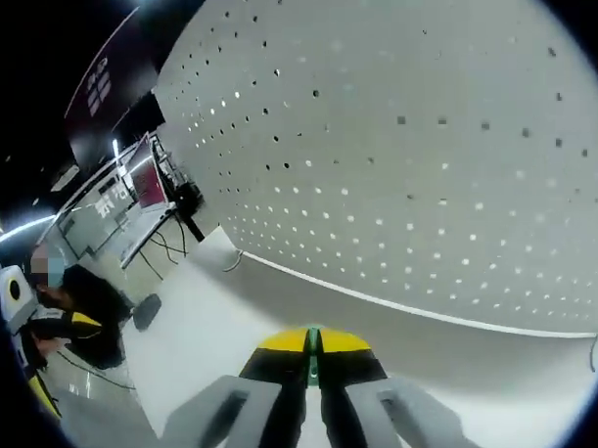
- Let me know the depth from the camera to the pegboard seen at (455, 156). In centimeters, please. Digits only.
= 8.8
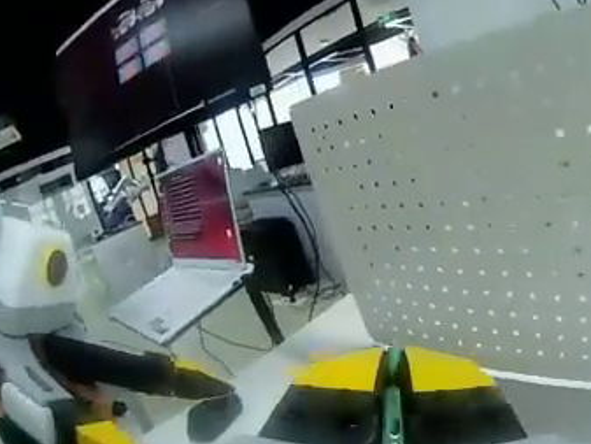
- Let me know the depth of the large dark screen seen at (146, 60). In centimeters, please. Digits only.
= 67.1
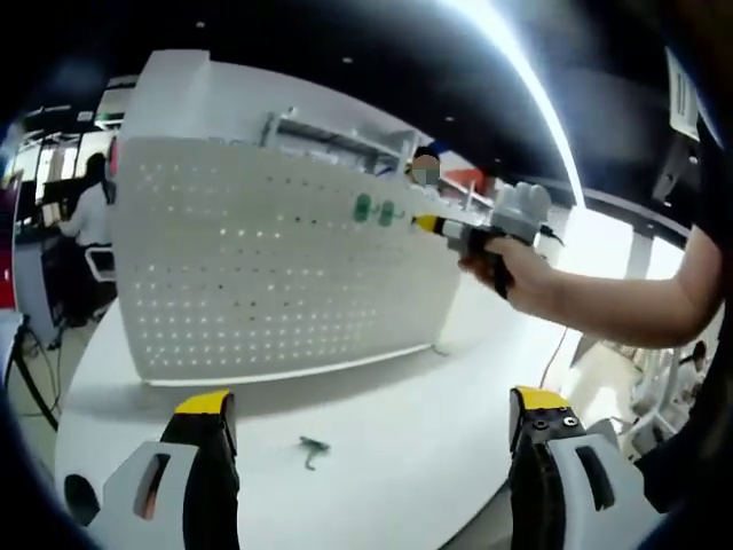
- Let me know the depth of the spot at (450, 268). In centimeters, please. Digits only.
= 57.7
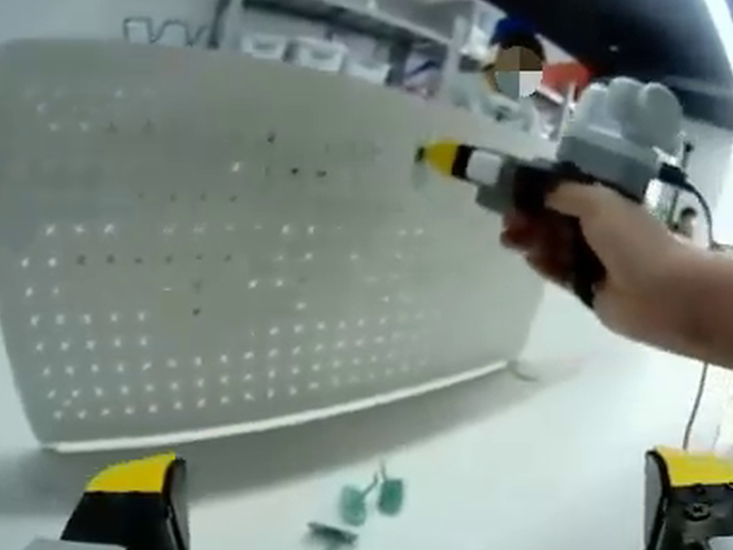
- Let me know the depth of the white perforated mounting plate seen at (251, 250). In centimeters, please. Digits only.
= 34.7
